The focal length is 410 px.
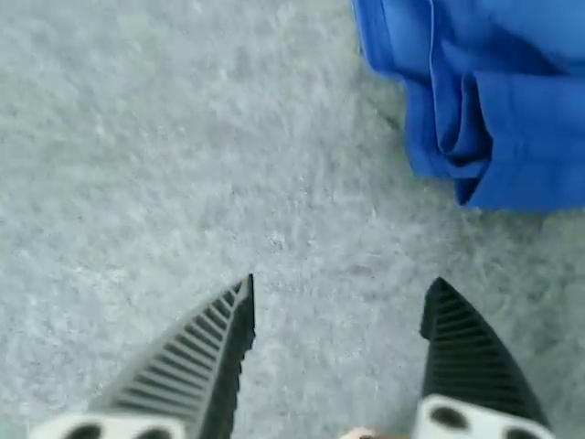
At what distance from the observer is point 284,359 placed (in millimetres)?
247

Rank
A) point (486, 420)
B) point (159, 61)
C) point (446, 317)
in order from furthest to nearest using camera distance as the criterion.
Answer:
point (159, 61) > point (446, 317) > point (486, 420)

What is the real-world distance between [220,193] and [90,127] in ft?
0.256

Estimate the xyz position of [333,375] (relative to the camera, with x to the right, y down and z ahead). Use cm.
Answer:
(3.0, 9.4, 24.7)

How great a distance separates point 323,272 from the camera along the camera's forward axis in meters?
0.241

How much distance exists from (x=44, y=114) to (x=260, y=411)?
20.7 cm

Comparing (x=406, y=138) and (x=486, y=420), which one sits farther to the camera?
(x=406, y=138)

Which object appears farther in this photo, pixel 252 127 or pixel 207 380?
pixel 252 127

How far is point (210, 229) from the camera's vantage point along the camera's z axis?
0.236 metres

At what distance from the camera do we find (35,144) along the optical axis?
22.8 centimetres

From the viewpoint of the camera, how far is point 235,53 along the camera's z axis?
0.719 feet

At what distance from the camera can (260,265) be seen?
240 mm

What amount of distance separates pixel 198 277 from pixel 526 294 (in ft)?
0.631

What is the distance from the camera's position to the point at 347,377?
0.246 metres

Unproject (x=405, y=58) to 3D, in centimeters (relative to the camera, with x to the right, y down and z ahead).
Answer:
(6.2, -8.1, 21.3)

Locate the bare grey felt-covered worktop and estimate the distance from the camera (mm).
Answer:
(137, 137), 227 mm

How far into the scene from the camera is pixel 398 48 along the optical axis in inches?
8.36

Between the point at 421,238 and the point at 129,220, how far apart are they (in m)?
0.166
